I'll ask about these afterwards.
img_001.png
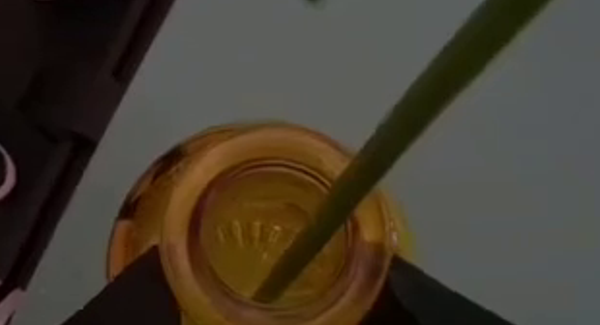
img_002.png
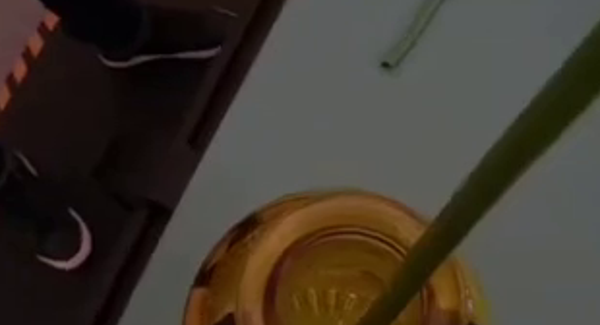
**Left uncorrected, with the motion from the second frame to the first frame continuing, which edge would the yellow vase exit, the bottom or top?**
Top.

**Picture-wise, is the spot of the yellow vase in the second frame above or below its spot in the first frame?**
Below.

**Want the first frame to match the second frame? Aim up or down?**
Up.

